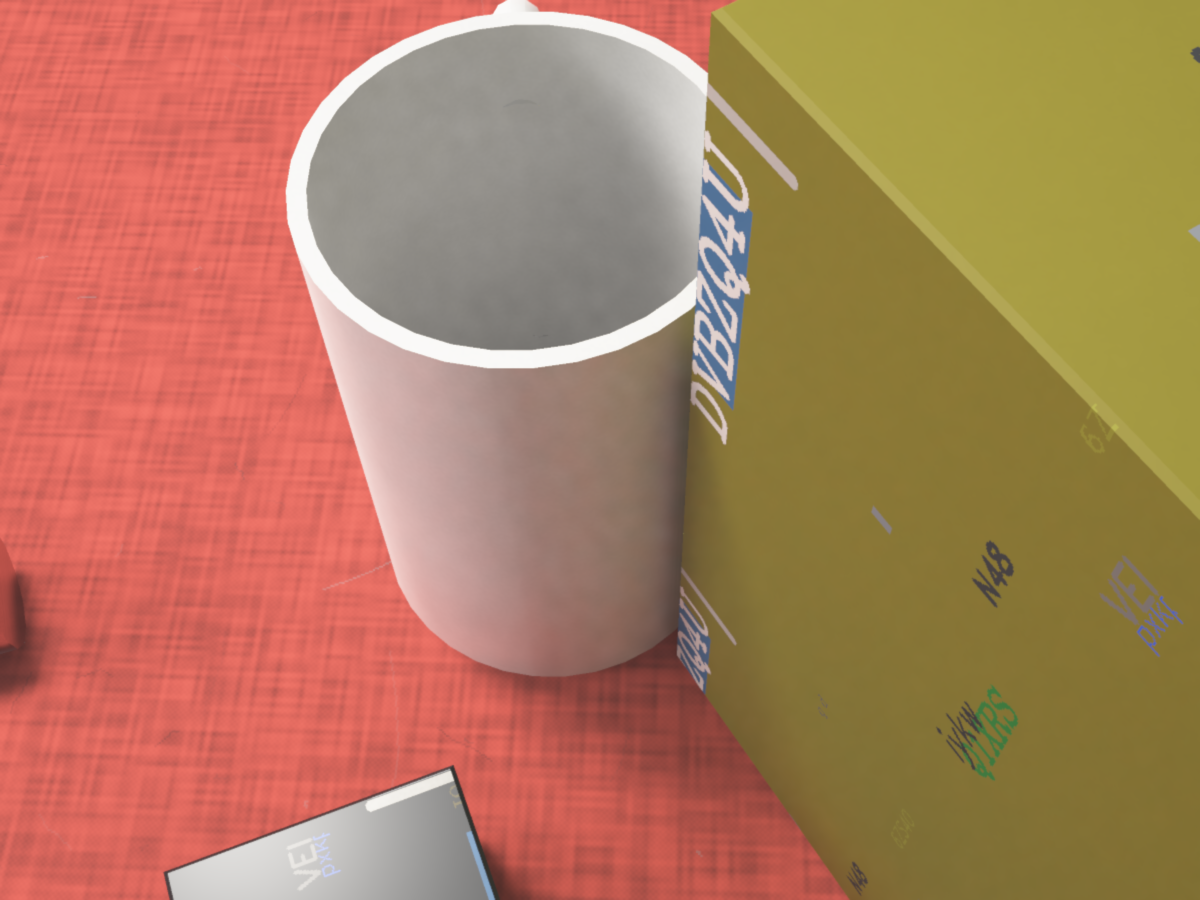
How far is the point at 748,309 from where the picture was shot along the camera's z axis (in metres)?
0.186

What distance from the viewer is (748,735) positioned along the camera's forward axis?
11.05 inches

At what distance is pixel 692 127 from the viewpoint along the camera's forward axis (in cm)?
24.3

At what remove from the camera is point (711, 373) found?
0.208 m

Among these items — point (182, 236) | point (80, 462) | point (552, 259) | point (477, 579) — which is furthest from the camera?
point (182, 236)

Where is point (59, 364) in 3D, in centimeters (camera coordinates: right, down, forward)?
(-12.4, -2.0, 34.2)

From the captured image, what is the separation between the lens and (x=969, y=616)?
17.2 cm

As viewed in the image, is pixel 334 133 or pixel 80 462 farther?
pixel 80 462

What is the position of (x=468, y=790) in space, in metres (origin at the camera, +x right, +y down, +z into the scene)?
(-0.025, 0.066, 0.286)

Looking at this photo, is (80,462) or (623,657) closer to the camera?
(623,657)

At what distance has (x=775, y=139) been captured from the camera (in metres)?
0.159

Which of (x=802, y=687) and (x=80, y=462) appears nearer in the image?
(x=802, y=687)

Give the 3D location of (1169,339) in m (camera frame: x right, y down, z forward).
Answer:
(0.051, -0.010, 0.133)

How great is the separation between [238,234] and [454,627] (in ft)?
0.414

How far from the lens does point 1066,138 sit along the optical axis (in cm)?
14.6

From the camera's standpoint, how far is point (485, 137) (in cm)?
26.3

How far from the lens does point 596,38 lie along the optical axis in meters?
0.242

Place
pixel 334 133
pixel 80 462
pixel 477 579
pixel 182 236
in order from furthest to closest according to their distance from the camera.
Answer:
pixel 182 236, pixel 80 462, pixel 477 579, pixel 334 133

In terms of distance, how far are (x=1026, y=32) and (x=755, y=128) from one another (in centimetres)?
2.9

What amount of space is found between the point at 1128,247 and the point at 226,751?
8.30 inches

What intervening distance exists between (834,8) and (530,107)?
109 mm

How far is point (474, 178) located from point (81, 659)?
5.04 inches

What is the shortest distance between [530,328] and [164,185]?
117 mm
